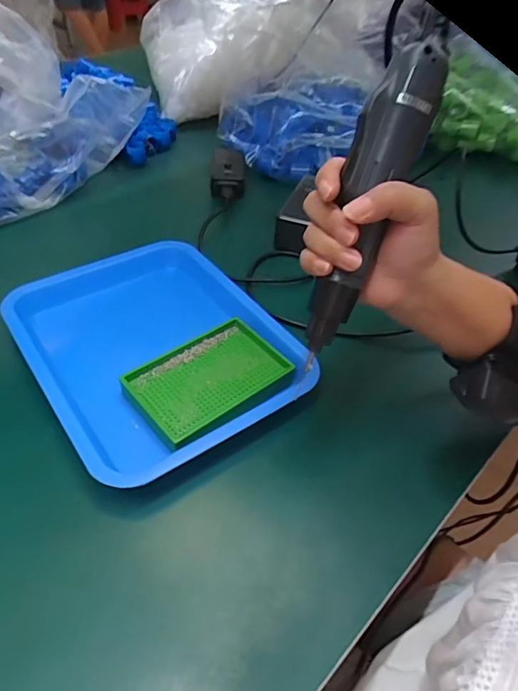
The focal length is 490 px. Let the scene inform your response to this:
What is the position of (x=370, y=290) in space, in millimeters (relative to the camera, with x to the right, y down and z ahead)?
(80, -39, 350)

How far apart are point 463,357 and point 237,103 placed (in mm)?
631

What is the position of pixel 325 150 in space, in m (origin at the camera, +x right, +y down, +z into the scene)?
(0.107, -0.313, 0.786)

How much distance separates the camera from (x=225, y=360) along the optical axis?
1.576ft

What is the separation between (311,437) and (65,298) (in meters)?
0.314

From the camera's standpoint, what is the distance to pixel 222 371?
0.471m

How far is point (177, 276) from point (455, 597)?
17.88 inches

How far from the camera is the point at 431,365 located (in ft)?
1.699

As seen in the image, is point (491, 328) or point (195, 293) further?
point (195, 293)

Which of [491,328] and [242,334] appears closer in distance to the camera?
[491,328]

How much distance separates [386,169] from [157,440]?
276 mm

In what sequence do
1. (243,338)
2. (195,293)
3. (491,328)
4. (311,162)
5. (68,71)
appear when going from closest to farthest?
(491,328)
(243,338)
(195,293)
(311,162)
(68,71)

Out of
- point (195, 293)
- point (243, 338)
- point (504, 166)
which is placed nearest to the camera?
point (243, 338)

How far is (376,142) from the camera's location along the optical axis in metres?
0.313

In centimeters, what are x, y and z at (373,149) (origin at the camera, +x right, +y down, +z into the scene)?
(7.3, -12.5, 31.4)

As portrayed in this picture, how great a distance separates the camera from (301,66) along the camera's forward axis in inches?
34.08

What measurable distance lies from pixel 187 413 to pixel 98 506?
4.02 inches

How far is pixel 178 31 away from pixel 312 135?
1.493 ft

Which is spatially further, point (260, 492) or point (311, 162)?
point (311, 162)

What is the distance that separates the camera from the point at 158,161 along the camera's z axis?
0.841 meters

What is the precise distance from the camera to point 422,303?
0.356 metres

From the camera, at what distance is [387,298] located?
355mm

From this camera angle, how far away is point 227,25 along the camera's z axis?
863 mm
